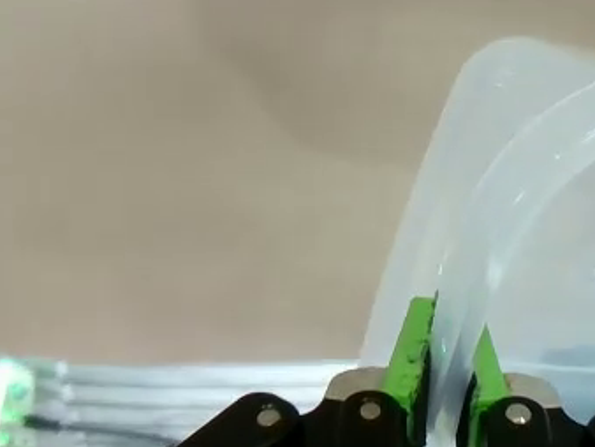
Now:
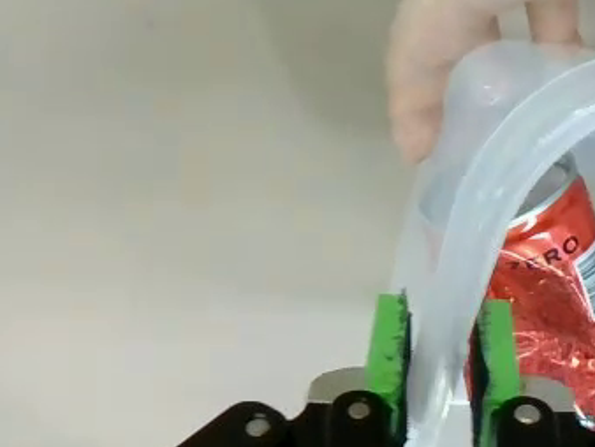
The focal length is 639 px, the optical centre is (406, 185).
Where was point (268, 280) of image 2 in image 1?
[136, 36]
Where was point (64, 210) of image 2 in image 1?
out of view
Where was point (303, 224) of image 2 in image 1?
out of view
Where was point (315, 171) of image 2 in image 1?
out of view
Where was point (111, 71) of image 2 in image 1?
out of view
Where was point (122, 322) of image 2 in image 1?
out of view
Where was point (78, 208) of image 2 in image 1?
out of view
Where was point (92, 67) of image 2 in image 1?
out of view
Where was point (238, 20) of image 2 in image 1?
out of view
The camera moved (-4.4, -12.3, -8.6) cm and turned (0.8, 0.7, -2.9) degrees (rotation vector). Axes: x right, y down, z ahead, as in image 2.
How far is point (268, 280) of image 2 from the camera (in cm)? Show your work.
Same point in image 1: (136, 36)
Lens distortion: too large to triangulate
Depth ≈ 35.0 cm
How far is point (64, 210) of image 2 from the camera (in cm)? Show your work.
Same point in image 1: out of view, so can't triangulate
Depth ≈ 30.1 cm
